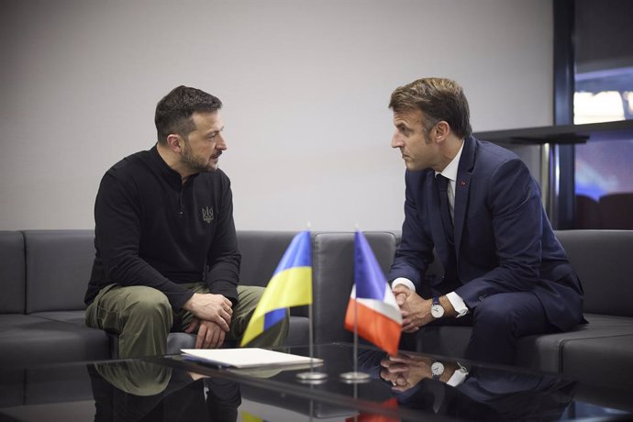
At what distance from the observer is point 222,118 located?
4.09 metres

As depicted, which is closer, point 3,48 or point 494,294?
point 494,294

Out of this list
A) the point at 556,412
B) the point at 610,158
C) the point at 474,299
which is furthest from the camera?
the point at 610,158

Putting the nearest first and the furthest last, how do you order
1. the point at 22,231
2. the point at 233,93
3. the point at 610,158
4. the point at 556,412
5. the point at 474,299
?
the point at 556,412 < the point at 474,299 < the point at 22,231 < the point at 233,93 < the point at 610,158

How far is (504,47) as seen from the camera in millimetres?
5316

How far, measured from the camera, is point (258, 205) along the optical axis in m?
4.18

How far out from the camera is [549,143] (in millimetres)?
5105

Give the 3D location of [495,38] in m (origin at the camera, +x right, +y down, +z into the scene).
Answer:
(1.14, -1.09, 5.27)

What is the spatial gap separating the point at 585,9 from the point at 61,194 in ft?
12.3

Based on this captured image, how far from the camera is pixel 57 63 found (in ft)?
12.2

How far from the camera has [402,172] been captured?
4.78m

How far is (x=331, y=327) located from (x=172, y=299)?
0.69m

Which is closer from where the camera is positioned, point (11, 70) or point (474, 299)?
point (474, 299)

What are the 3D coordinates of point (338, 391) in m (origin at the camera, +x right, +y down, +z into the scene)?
(0.05, 0.37, 1.69)

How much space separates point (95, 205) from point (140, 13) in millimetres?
1287

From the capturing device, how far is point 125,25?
3.86m

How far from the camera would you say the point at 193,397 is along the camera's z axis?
169 cm

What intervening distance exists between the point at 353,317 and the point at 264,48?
8.81 feet

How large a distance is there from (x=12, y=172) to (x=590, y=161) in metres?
3.70

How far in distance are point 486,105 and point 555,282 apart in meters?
2.53

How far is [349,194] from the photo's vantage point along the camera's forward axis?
4.52 m

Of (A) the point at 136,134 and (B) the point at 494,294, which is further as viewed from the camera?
(A) the point at 136,134

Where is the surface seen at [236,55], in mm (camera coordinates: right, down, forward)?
(-401, -777, 4141)
